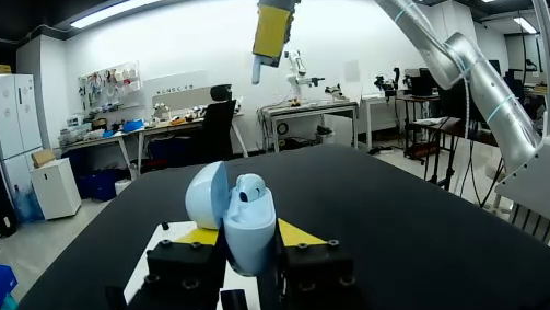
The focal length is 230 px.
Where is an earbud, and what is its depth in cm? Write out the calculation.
Location: (250, 186)
Edge pixels: (236, 187), (265, 187)
Span in the image = 265 - 236 = 29 px
Real span ~ 1.5 cm
Distance = focal length * real span / span in the image = 230 * 1.5 / 29 = 11.9 cm
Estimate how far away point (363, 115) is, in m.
3.017
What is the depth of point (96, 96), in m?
2.917
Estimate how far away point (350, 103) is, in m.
2.308
